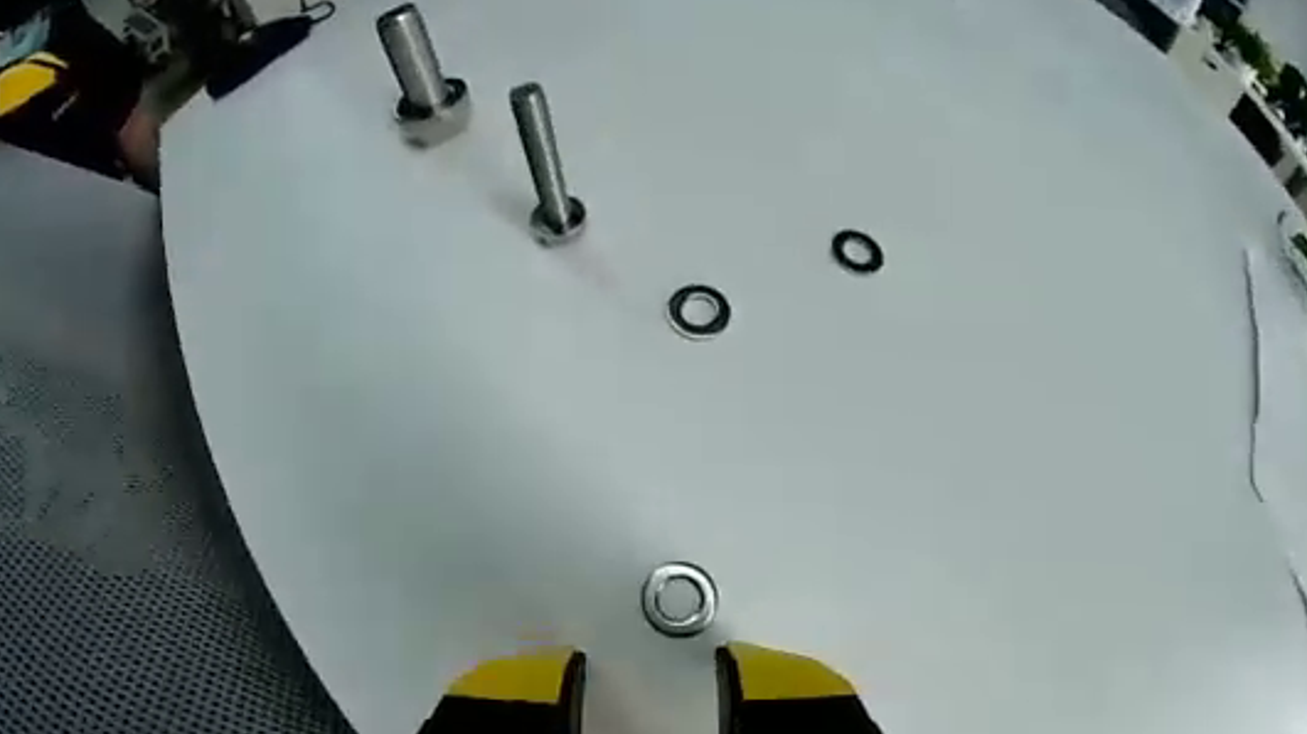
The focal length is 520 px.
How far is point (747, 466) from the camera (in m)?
0.141
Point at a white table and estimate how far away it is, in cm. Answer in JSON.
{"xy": [990, 474], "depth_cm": 13.4}
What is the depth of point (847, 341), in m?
0.153
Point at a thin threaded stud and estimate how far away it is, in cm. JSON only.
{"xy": [540, 166], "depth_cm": 14.1}
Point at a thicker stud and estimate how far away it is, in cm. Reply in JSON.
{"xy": [409, 72], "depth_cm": 16.9}
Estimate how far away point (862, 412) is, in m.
0.144
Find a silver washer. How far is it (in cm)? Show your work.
Pixel: (678, 599)
Endpoints: (641, 599), (717, 599)
Apparent size = 717 - 641 = 76 px
Physical size ≈ 2.0 cm
Depth = focal length × physical size / apparent size = 520 × 2.0 / 76 = 13.7 cm
